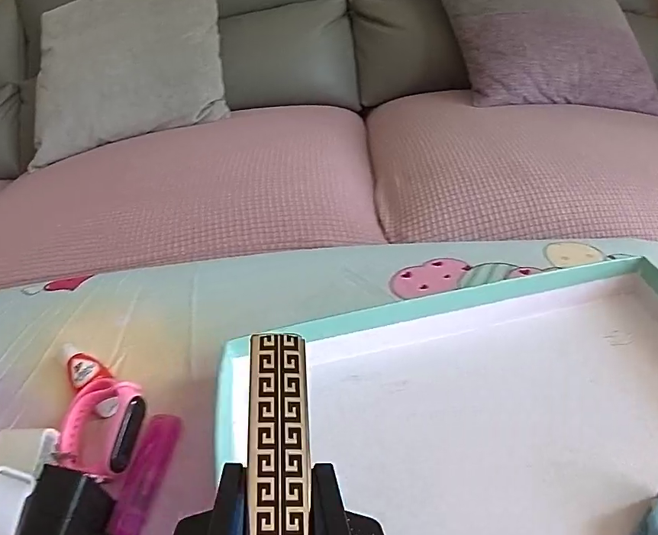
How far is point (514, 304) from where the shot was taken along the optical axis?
0.277 m

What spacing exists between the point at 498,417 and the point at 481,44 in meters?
0.683

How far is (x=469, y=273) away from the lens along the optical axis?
1.097ft

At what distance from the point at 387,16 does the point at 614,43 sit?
0.438 metres

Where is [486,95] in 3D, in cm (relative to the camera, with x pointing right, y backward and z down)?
(25.8, -70.3, -28.6)

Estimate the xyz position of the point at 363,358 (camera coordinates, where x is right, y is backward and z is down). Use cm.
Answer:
(2.1, -27.2, 5.3)

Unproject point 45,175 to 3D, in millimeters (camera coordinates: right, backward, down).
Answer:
(-489, -715, -185)

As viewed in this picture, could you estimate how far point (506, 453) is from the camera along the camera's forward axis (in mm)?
206

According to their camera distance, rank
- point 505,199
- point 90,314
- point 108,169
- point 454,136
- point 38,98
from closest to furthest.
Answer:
point 90,314 < point 505,199 < point 454,136 < point 108,169 < point 38,98

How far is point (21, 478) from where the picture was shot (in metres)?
0.177

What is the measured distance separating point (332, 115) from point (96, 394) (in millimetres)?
692

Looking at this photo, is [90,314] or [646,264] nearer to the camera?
[646,264]

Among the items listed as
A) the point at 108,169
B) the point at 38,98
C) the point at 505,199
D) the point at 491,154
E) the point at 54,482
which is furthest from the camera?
the point at 38,98

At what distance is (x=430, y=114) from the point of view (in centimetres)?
70.5

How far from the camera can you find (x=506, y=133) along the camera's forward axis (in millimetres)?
582

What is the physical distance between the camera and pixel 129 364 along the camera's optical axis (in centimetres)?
29.4

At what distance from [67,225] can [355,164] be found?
0.376 metres

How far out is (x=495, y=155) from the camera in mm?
521

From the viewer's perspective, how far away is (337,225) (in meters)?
0.467

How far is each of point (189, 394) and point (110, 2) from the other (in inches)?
34.07

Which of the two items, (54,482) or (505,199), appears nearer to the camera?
(54,482)

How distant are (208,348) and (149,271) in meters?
0.140

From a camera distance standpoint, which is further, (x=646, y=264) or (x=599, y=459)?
(x=646, y=264)
